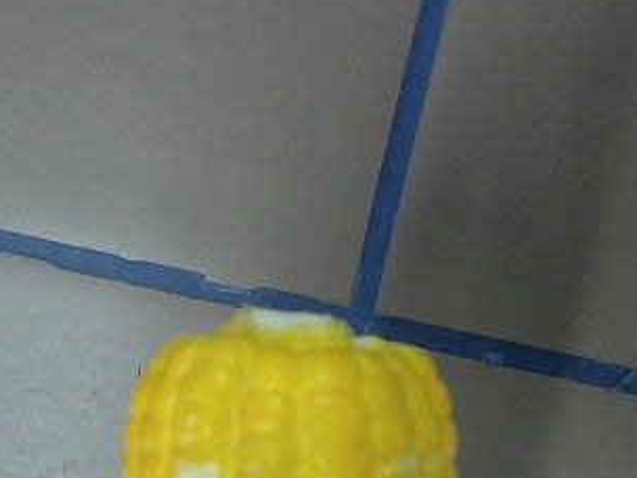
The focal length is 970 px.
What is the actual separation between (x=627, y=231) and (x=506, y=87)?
0.232ft

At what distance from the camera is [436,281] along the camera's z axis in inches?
14.88

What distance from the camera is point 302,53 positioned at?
1.214 ft

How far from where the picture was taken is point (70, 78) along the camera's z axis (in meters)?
0.36

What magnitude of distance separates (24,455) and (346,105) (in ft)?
0.61

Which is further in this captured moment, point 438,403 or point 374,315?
point 374,315

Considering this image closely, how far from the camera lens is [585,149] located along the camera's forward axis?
1.242 feet

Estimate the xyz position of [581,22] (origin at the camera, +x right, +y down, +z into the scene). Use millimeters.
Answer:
(94, -78, 376)

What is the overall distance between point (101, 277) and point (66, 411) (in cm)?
5.6

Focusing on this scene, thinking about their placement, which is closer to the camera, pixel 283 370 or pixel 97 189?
pixel 283 370

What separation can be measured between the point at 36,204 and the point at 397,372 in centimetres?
26.1

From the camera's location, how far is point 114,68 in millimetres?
366

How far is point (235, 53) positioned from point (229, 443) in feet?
0.86

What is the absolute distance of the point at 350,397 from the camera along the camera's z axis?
12.9 cm

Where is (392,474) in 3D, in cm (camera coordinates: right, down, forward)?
(1.0, 3.1, 12.7)

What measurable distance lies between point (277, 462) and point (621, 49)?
0.968ft

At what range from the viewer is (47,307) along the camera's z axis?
14.53 inches

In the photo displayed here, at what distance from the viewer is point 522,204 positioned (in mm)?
378

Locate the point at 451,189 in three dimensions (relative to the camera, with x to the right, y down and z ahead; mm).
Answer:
(49, -18, 376)

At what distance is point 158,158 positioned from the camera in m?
0.37
